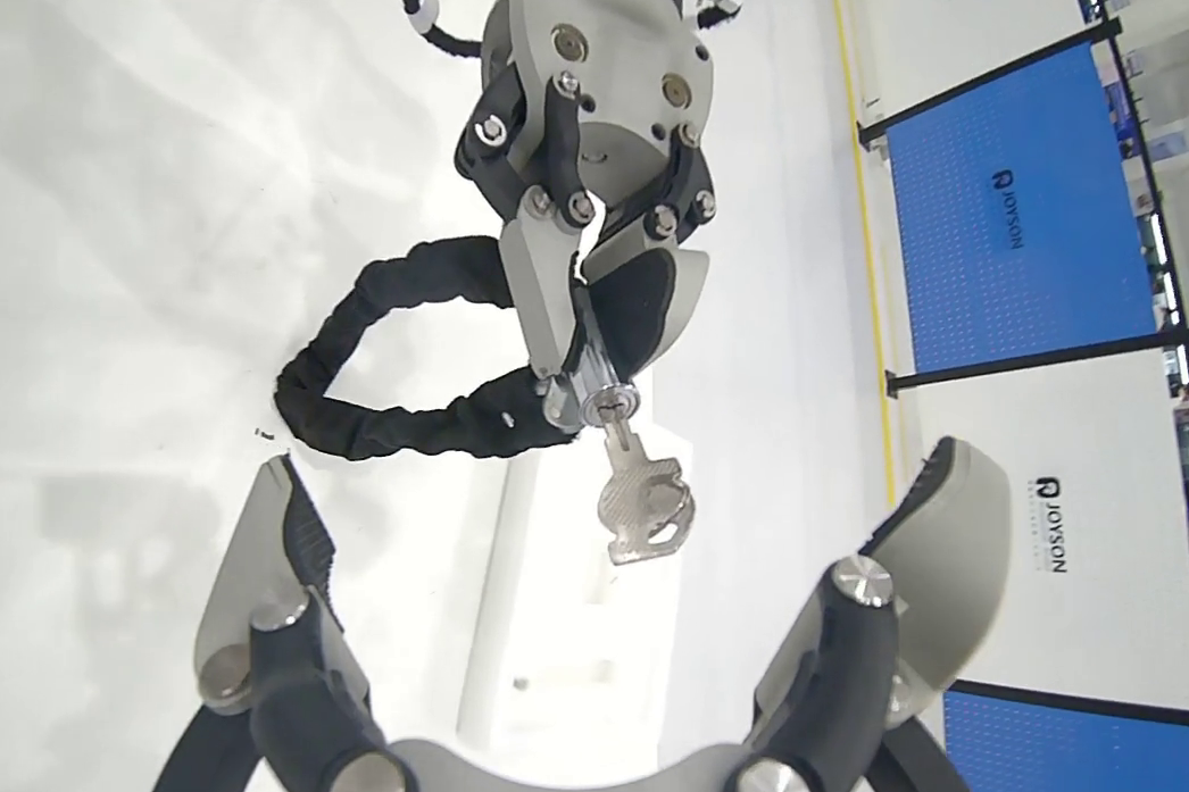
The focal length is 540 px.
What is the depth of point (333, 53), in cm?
40.7
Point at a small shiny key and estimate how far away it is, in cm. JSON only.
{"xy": [647, 503], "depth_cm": 14.7}
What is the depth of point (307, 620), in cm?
8.2
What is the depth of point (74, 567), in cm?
28.4
